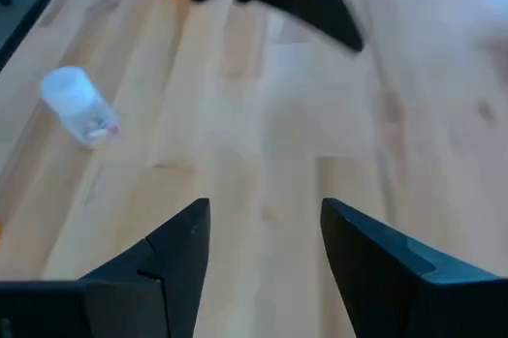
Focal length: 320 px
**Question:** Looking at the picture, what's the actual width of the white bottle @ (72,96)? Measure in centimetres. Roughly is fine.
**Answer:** The white bottle @ (72,96): about 3 cm.

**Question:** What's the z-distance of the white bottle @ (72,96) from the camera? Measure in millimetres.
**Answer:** Approximately 214 mm.

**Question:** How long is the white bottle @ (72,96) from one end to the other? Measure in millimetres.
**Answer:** 59 mm or so.

